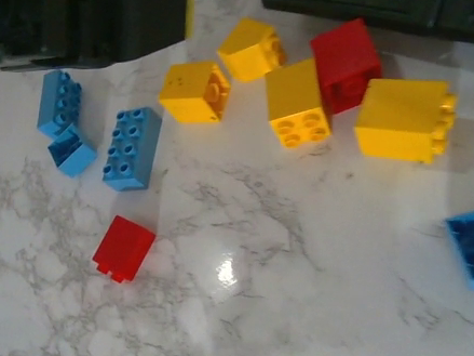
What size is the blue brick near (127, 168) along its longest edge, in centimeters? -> Estimated 6.7 cm.
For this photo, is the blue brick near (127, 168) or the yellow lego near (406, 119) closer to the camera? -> Closer: the yellow lego
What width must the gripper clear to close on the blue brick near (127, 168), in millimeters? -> It measures about 34 mm.
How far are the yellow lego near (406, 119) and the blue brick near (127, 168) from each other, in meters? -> Roughly 0.184 m in a straight line.
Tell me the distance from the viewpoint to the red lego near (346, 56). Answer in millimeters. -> It's roughly 249 mm from the lens.
